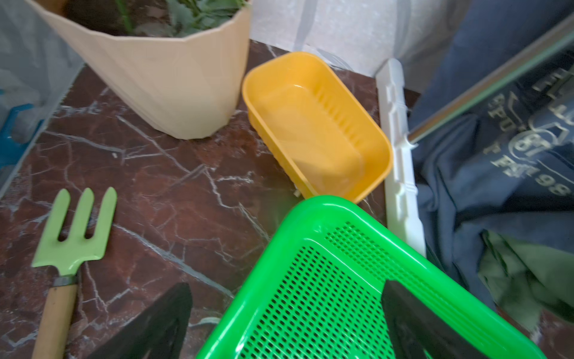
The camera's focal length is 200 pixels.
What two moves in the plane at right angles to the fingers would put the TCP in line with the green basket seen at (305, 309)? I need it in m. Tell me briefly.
Shift it 0.028m to the right and 0.187m down.
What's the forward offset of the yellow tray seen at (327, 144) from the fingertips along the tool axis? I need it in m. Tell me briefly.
Approximately 0.295m.
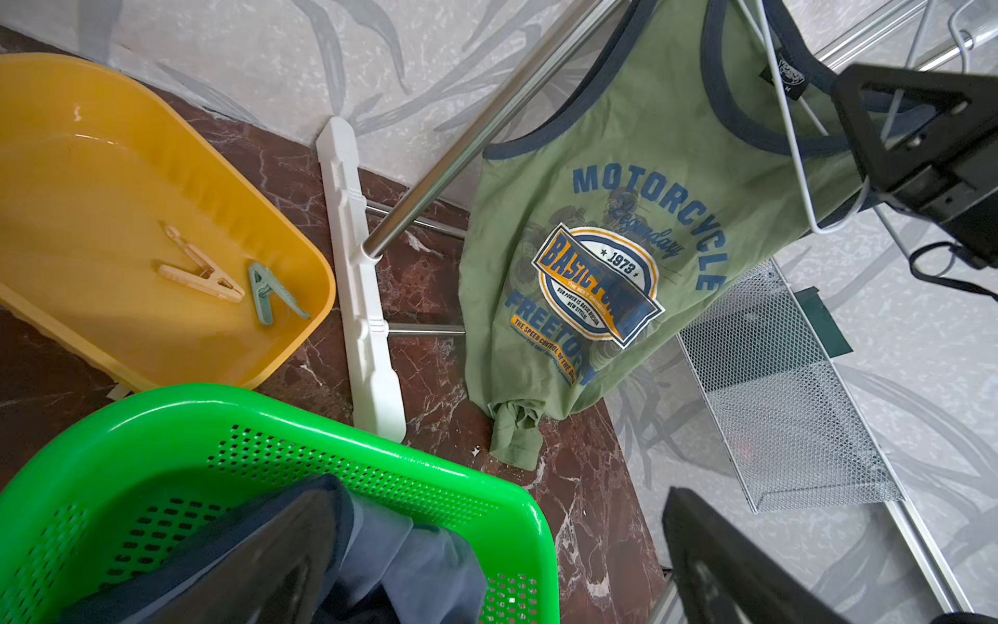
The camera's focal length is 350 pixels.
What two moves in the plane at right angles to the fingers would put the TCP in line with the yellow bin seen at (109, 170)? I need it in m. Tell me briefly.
Shift it 0.319m to the left and 0.055m up.
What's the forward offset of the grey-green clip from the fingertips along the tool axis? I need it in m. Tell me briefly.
Approximately 0.241m.
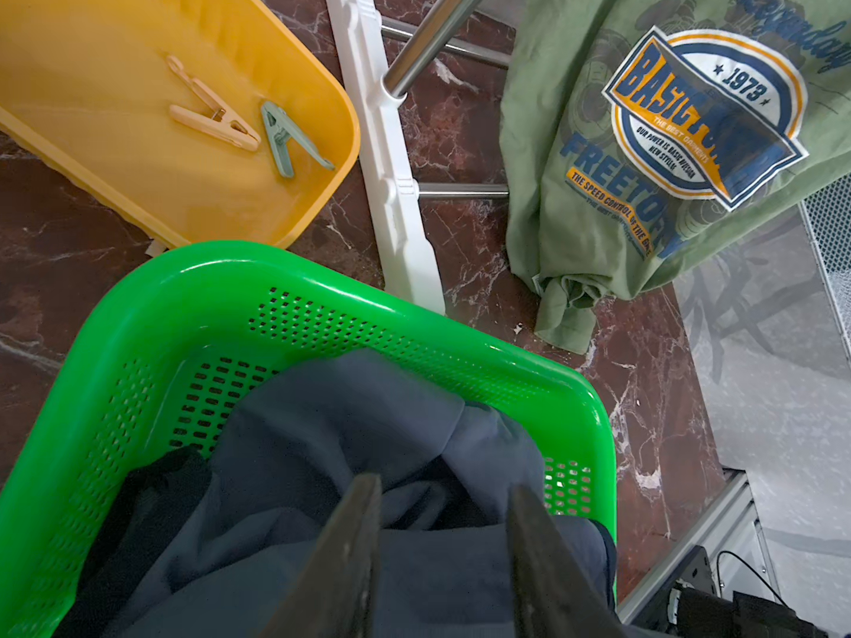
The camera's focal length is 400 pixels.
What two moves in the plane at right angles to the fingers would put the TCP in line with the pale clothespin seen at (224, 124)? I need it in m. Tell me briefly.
Shift it 0.162m to the left and 0.052m up.
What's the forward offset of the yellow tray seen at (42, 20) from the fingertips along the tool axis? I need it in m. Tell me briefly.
Approximately 0.233m.
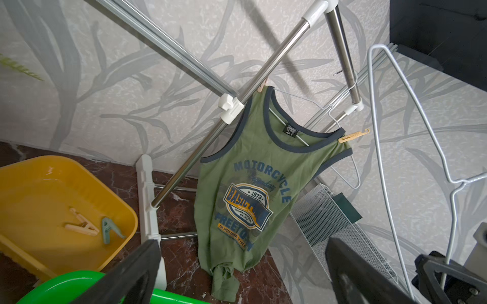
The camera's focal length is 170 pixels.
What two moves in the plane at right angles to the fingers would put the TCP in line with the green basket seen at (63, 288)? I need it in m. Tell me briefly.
Shift it 0.263m to the left and 0.193m down.
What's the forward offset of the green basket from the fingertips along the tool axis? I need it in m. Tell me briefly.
Approximately 0.076m.
